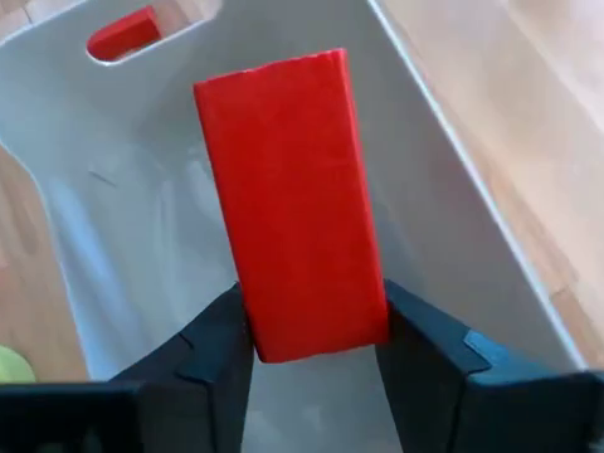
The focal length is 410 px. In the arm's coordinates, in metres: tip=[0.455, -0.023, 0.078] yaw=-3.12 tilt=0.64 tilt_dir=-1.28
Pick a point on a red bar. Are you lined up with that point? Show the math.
Red bar: at (291, 203)
Spot straight below the gripper: (313, 297)
Error right in the picture ≈ 0.000 m
Error up in the picture ≈ 0.015 m
Picture right, in the arm's axes = (cos(yaw), sin(yaw)) = (cos(-3.12), sin(-3.12)) = (-1.000, -0.022)
Picture up, in the arm's axes = (-sin(yaw), cos(yaw)) = (0.022, -1.000)
Move = error right × picture right + error up × picture up = 0.000 × (-1.000, -0.022) + 0.015 × (0.022, -1.000) = (0.000, -0.015) m
New position = tip + move = (0.455, -0.023) + (0.000, -0.015) = (0.455, -0.038) m
Distance to move = √(0.000² + (-0.015)²) = 0.015 m
Lined up (within 0.02 m)? 0.015 < 0.02, so yes
